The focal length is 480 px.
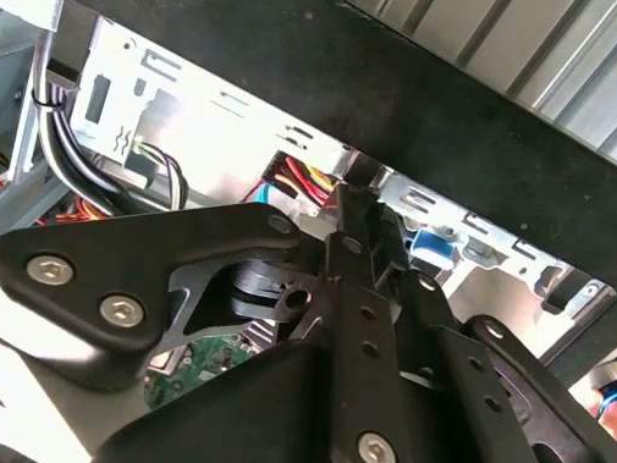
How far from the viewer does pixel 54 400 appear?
67mm

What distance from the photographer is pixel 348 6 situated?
5.12 inches

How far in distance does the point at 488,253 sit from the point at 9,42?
7.42 inches

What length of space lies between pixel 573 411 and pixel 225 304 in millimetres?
79

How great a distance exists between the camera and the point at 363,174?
0.522 feet

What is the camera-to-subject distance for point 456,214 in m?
0.16

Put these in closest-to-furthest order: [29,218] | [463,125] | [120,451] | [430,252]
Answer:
[120,451], [463,125], [430,252], [29,218]

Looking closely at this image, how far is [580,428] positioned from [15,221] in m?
0.26

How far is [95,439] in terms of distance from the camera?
0.213 feet

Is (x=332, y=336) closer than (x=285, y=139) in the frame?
Yes

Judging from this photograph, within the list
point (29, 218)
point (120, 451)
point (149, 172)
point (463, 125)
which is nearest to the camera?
point (120, 451)

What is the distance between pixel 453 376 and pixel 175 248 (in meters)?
0.06

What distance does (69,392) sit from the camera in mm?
69

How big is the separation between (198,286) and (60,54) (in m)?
0.09

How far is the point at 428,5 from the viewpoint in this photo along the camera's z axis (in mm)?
285

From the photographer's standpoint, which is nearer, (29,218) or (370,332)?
(370,332)

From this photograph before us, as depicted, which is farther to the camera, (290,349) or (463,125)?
(463,125)

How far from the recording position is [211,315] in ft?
0.35

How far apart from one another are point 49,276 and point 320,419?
0.05m

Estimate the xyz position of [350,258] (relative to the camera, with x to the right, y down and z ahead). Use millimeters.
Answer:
(10, 7, 119)

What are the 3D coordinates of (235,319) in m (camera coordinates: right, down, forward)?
(-0.017, 0.020, 0.110)

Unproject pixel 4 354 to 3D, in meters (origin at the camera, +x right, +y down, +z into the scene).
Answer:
(-0.045, 0.018, 0.072)

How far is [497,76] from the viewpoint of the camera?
0.30 meters
